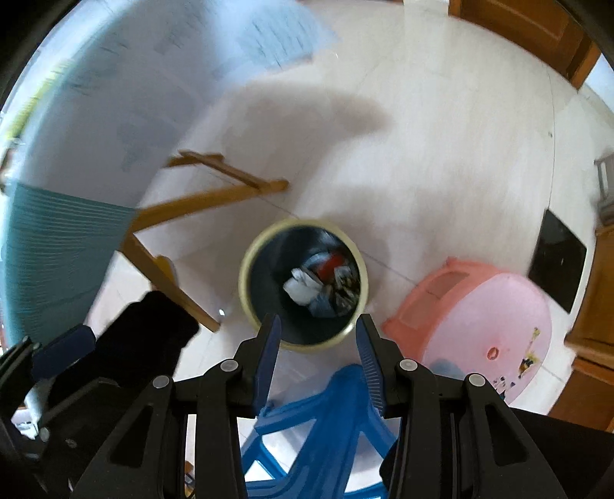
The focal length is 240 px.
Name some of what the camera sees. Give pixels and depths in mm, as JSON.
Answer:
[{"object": "bin", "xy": [303, 284], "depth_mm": 579}, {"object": "pink stool", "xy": [480, 319], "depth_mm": 277}, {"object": "floor", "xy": [422, 173], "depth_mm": 638}, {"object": "blue stool", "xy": [326, 422], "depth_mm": 389}]

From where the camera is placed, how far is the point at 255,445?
471 millimetres

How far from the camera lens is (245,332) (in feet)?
2.492

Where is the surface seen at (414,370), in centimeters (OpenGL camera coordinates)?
(3.6, -3.9, -7.3)

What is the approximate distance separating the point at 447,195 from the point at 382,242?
0.262 meters

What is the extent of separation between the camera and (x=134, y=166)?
16.3 cm

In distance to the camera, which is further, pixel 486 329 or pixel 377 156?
pixel 377 156

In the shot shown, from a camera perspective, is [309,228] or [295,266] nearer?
[309,228]

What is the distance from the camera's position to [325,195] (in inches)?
28.40

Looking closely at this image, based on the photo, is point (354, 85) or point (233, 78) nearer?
point (233, 78)

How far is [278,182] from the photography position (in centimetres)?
71.9

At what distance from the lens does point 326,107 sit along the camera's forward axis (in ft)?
2.459

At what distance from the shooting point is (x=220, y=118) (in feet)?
2.963

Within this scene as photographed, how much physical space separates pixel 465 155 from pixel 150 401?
87.6cm

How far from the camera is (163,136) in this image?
173 millimetres

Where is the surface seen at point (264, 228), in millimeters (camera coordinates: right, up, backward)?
(-170, 112, -776)

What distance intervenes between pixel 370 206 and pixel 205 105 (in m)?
0.567

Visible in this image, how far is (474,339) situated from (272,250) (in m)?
0.432
